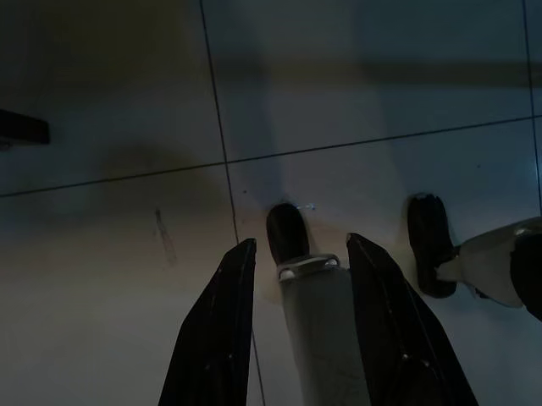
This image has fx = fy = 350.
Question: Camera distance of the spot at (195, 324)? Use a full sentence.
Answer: The picture puts the spot at (195, 324) at a depth of 2.9 inches.

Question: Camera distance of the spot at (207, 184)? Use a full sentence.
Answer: The picture puts the spot at (207, 184) at a depth of 25.5 inches.

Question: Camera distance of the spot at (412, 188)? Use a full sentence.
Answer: The picture puts the spot at (412, 188) at a depth of 26.0 inches.

